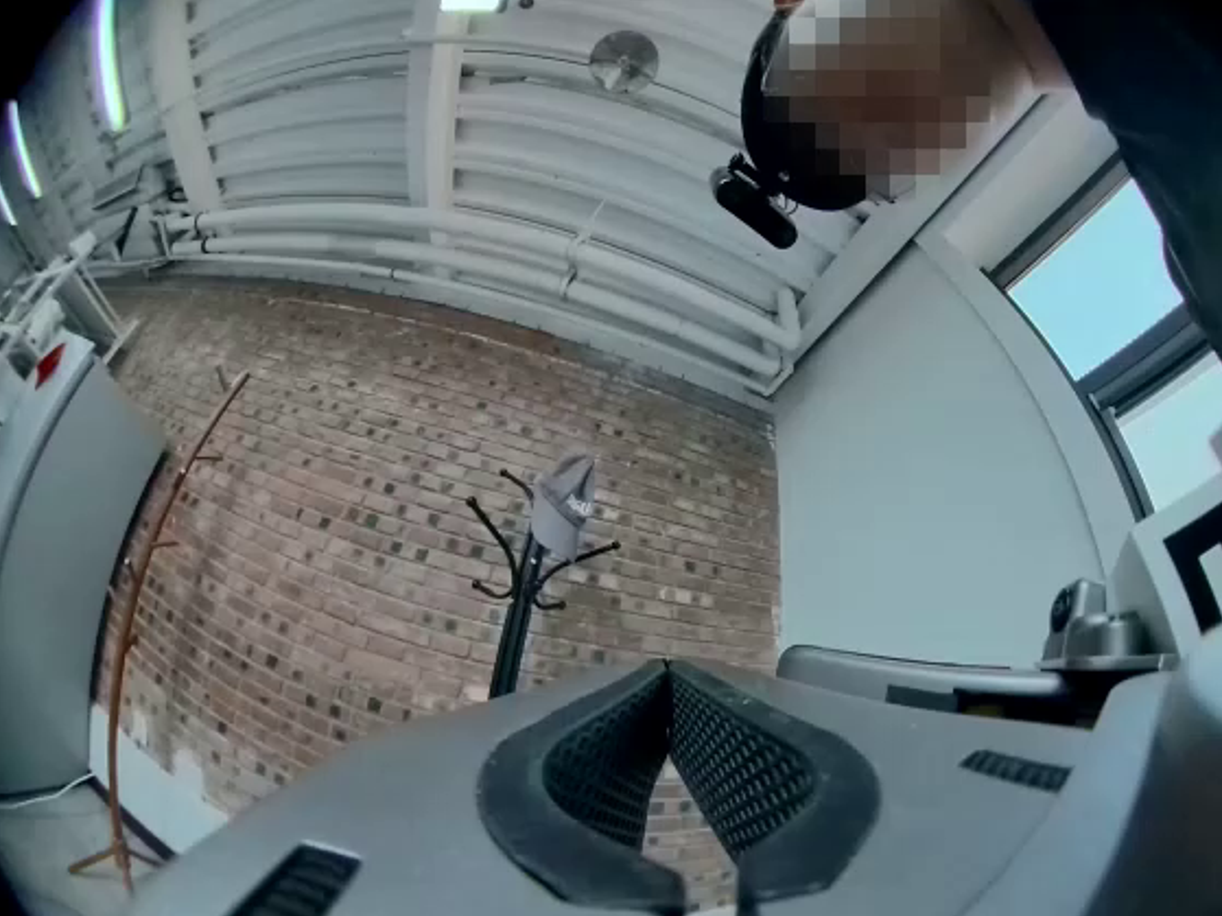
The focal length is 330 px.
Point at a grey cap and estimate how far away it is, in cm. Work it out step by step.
Location: (565, 490)
Endpoints: (536, 500), (590, 508)
Span in the image = √((590 - 536)² + (508 - 500)²) = 55 px
Actual span ≈ 10.9 cm
Depth = focal length × actual span / span in the image = 330 × 10.9 / 55 = 65.4 cm
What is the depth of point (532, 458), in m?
1.148
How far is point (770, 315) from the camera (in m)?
1.584
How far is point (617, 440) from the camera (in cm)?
131.8
